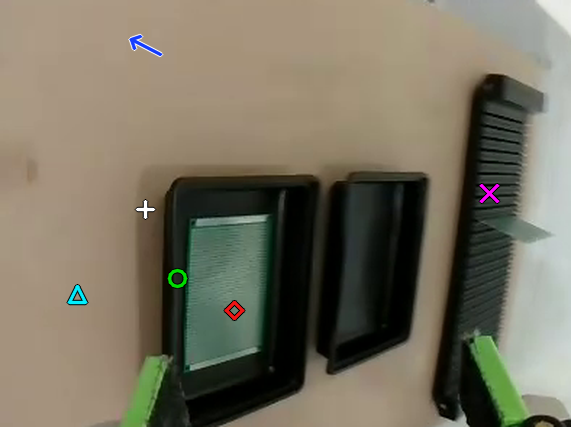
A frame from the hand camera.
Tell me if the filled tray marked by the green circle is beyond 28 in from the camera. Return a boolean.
False

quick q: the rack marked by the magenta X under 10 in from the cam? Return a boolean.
False

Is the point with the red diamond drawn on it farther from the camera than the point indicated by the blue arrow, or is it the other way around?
The point with the red diamond drawn on it

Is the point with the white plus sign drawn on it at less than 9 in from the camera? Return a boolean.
False

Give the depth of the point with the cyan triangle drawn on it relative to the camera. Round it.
Approximately 12 in

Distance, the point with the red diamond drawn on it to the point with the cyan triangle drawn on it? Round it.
Approximately 5 in

